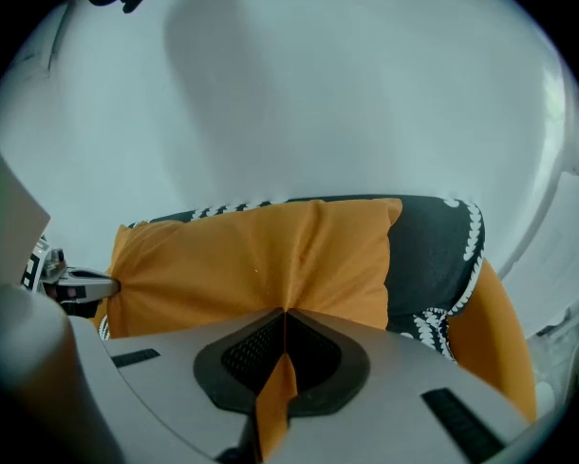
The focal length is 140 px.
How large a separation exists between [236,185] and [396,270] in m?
0.412

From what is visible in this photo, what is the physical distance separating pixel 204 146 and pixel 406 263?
0.522 metres

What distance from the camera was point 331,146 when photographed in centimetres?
24.0

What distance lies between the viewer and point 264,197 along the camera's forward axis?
1.113 ft

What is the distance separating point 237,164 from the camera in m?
0.304

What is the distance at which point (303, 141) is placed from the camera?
0.808 ft

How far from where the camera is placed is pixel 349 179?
10.51 inches

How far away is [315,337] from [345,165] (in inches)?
11.00

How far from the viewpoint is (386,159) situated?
8.80 inches

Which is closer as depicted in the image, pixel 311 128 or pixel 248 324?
pixel 248 324

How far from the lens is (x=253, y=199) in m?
0.348

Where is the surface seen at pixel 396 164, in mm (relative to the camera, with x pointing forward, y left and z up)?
(222, -203, 131)

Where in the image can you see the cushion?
(262,257)

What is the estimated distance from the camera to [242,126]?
0.249 meters

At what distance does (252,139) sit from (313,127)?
0.413 feet

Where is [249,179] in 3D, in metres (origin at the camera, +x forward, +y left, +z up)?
(0.322, 0.095, 0.125)

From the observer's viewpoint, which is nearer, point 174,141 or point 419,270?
point 419,270

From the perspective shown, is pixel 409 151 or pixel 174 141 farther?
pixel 174 141
